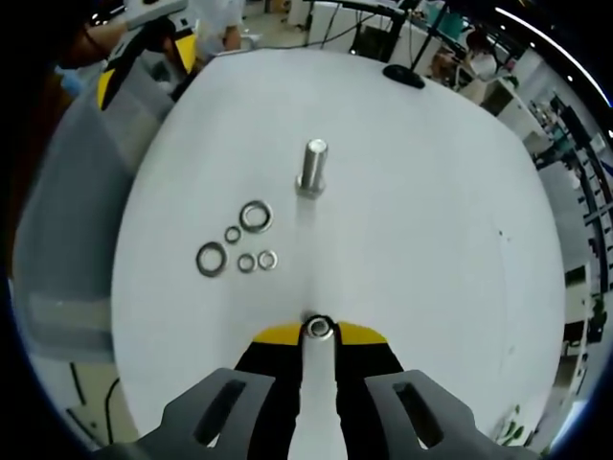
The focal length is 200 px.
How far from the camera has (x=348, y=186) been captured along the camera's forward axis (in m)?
0.223

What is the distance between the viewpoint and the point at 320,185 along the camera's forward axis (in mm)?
204

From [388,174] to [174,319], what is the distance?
0.966 feet

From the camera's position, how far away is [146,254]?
6.77 inches

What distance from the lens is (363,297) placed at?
0.613ft

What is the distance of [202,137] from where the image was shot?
22.6cm

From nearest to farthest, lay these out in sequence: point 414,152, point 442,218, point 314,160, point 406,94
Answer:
point 314,160 → point 442,218 → point 414,152 → point 406,94

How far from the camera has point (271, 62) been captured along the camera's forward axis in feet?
1.012

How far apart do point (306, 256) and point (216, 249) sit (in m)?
0.088

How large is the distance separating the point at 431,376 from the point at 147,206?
1.296ft

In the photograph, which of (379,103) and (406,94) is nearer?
(379,103)

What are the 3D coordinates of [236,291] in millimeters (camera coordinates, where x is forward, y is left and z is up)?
(175, 72, -53)

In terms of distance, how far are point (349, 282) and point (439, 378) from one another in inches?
6.85

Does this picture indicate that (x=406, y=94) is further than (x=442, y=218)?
Yes

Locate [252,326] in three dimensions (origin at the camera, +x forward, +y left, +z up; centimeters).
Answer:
(16.7, 5.6, -8.3)

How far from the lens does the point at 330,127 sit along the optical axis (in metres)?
0.251

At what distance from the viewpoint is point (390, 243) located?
20.8 cm

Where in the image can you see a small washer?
[318, 329]
